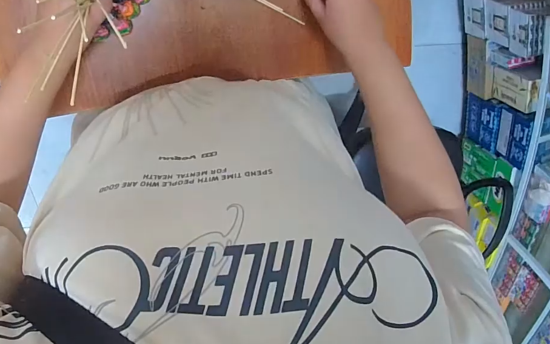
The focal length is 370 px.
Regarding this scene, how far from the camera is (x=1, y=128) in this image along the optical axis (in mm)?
282

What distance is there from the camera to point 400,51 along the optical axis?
1.723ft

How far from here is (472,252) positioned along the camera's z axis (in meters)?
0.283

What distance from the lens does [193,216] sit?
0.189 meters

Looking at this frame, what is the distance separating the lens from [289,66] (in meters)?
0.498

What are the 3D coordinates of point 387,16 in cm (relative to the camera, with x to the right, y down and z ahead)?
(17.7, -21.7, 49.7)

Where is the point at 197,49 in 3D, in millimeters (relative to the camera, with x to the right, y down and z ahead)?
(-94, -155, 447)

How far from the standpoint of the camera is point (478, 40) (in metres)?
1.336

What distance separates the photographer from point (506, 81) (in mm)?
1320

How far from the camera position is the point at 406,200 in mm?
384

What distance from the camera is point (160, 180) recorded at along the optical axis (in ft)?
0.714

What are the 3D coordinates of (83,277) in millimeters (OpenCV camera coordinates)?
(-92, 54, 161)

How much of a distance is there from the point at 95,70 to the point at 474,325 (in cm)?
47.2
